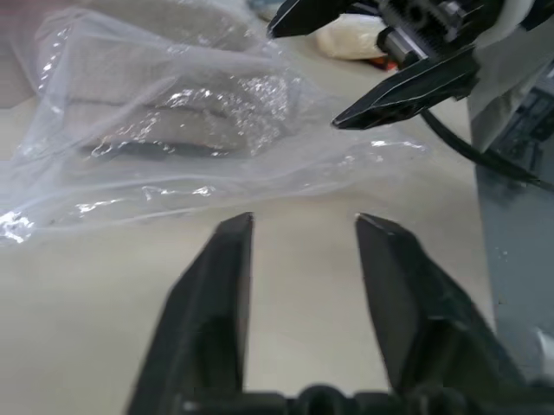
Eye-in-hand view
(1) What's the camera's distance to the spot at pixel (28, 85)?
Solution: around 22.5 centimetres
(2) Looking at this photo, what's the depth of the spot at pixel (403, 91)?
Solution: around 14.3 centimetres
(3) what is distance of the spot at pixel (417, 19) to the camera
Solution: around 16.4 centimetres
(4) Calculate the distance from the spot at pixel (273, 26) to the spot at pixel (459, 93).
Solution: around 9.8 centimetres
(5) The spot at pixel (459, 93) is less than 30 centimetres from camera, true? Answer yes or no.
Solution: yes
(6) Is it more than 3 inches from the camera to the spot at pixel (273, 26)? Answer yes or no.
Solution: yes
